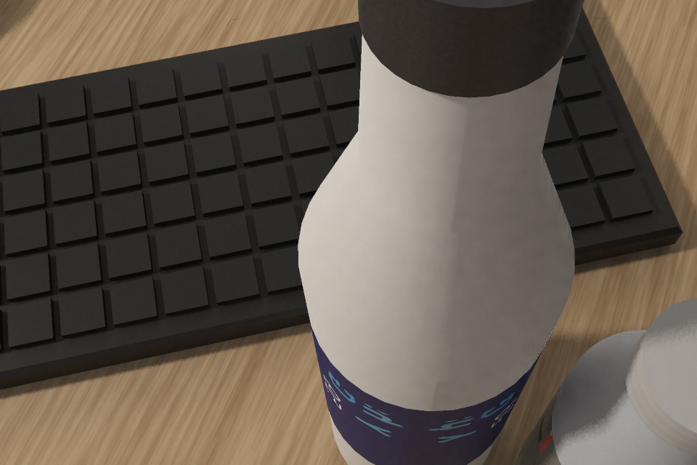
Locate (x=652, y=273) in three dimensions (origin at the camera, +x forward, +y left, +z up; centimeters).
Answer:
(33.0, -11.8, -1.6)

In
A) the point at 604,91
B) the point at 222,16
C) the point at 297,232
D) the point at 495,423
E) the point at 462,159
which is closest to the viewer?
the point at 462,159

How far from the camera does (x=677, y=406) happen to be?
169 mm

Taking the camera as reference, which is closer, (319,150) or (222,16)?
(319,150)

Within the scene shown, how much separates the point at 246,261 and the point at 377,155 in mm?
191

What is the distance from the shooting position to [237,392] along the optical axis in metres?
0.314

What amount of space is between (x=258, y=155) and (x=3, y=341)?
118 mm

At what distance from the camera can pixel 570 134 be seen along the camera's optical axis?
0.340 meters

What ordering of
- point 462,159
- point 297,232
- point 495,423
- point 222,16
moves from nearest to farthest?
point 462,159, point 495,423, point 297,232, point 222,16

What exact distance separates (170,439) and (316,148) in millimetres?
124

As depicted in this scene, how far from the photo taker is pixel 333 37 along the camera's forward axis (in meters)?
0.366

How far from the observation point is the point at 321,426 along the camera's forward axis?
1.009 ft

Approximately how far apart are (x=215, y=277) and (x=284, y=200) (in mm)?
42

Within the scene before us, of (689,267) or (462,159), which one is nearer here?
(462,159)

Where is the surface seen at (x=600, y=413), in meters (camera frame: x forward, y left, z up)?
(0.196, -0.058, -0.042)

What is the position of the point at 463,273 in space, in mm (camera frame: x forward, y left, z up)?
(150, -20, -7)

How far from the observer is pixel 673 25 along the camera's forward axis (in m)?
0.384

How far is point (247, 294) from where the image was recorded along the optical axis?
31.3 centimetres

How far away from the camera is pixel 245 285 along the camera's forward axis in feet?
1.033

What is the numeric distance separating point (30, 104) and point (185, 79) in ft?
0.213

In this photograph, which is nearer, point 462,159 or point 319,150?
point 462,159

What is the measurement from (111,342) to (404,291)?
0.184 metres

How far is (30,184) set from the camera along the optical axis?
338mm
